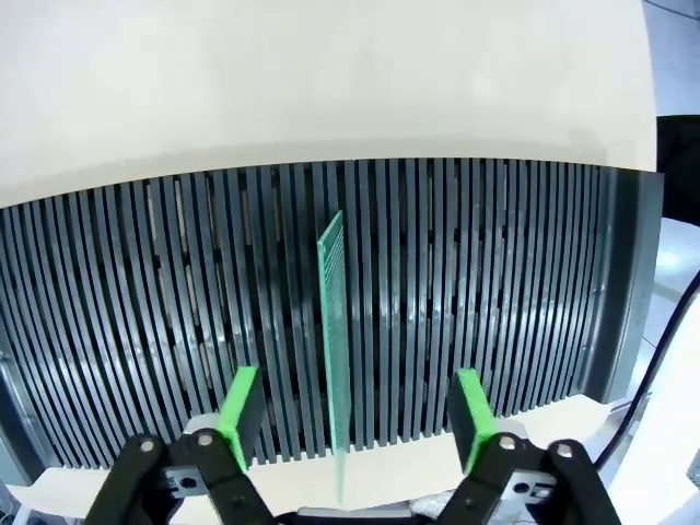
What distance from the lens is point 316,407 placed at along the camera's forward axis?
0.222 m

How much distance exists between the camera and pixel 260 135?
0.194 metres

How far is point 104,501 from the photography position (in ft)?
0.222

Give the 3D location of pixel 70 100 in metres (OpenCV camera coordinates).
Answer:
(-0.155, -0.097, 0.164)

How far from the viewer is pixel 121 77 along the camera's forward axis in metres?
0.168

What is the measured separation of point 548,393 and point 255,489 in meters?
0.252

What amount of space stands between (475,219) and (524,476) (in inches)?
5.92

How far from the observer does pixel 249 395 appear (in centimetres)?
12.4

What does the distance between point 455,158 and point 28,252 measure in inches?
9.50

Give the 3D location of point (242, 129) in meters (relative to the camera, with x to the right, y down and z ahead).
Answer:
(-0.056, -0.075, 0.191)

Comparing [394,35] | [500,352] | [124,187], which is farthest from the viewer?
[500,352]

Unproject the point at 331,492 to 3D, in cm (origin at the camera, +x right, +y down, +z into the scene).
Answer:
(-1.3, 16.9, 26.9)

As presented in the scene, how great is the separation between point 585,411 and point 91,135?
0.448m

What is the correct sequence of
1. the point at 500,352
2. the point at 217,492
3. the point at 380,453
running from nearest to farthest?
the point at 217,492 < the point at 500,352 < the point at 380,453

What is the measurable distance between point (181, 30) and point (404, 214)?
0.524 feet

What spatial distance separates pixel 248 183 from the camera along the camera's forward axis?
179 mm

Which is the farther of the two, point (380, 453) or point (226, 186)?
point (380, 453)

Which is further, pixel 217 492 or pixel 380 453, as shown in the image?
pixel 380 453

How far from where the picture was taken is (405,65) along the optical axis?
198mm

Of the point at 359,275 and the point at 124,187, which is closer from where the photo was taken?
the point at 124,187

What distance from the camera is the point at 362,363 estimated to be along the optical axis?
0.222 meters

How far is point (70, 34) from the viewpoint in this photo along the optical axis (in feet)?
0.496

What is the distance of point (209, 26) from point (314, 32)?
57 mm
